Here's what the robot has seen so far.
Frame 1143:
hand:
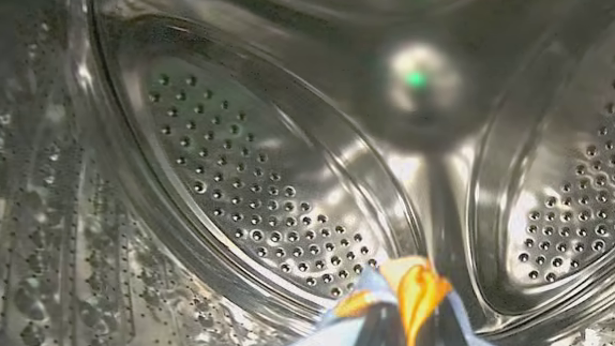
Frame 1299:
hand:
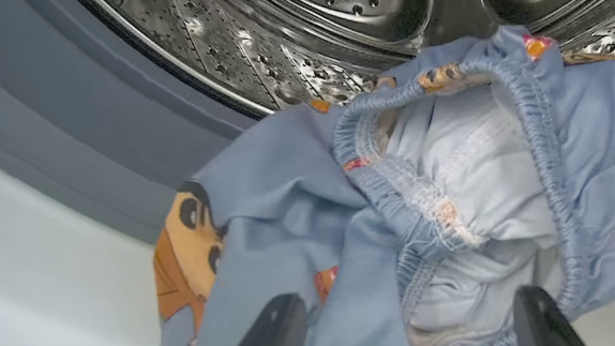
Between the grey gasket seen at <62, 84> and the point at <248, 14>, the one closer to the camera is the grey gasket seen at <62, 84>.
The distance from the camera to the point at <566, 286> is 137mm.
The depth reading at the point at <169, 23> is 451mm.
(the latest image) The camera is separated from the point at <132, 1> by 423mm.
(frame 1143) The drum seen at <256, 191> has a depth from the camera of 505mm.
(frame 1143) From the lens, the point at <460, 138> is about 421mm away.
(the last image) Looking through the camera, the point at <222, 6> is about 509mm away.
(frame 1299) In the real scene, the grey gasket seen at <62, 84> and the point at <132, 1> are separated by 251mm, point to point.
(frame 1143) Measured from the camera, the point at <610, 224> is 416mm away.
